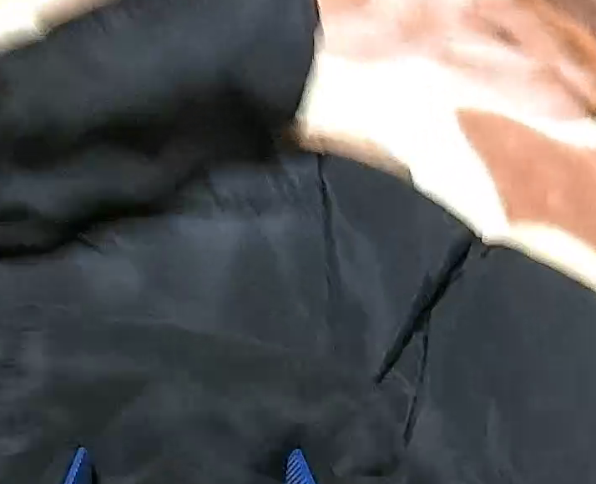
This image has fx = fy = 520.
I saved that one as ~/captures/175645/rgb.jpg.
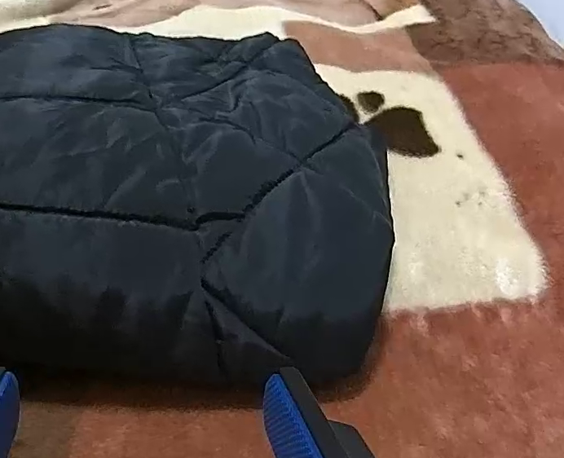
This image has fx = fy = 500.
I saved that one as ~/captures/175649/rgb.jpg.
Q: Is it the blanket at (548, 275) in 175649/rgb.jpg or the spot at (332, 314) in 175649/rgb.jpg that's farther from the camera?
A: the blanket at (548, 275) in 175649/rgb.jpg
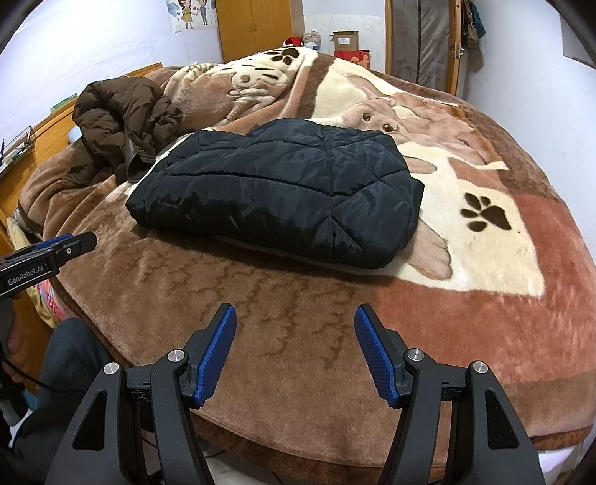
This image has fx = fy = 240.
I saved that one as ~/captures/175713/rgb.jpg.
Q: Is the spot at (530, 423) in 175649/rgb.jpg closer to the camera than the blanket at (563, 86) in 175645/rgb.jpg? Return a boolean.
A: true
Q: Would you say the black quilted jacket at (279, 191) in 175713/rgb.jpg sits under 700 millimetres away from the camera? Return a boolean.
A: true
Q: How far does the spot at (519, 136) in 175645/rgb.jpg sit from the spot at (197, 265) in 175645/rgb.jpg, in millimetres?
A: approx. 239 millimetres
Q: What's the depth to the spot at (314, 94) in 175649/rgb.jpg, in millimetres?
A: approx. 334 millimetres
